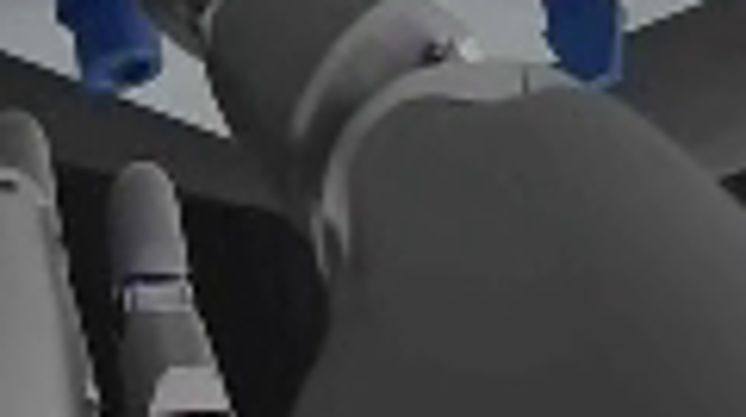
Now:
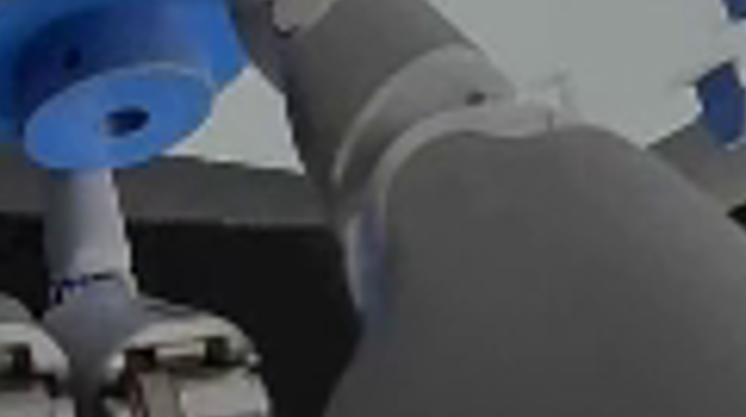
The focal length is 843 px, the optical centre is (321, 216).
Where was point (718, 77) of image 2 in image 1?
out of view
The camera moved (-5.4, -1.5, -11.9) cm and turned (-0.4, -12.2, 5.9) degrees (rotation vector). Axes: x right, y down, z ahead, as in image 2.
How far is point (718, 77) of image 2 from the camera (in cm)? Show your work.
In image 1: out of view, so can't triangulate
Depth by eye: about 30.0 cm
